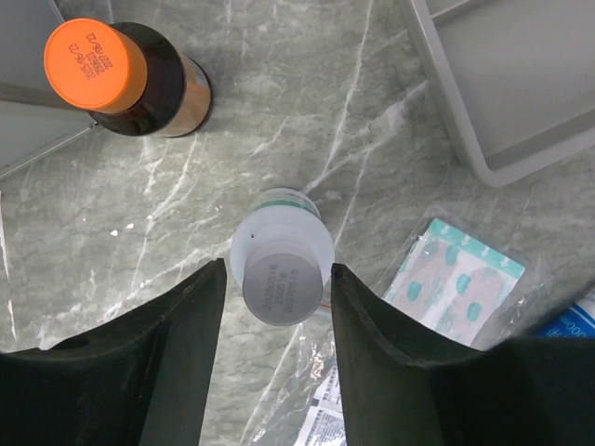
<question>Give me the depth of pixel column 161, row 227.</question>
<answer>around 23.8 cm</answer>
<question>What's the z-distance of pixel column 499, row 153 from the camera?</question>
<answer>around 22.6 cm</answer>
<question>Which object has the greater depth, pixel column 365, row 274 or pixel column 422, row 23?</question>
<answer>pixel column 365, row 274</answer>
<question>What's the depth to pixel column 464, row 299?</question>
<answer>around 24.3 cm</answer>
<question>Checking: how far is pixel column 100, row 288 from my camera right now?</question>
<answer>around 24.5 cm</answer>
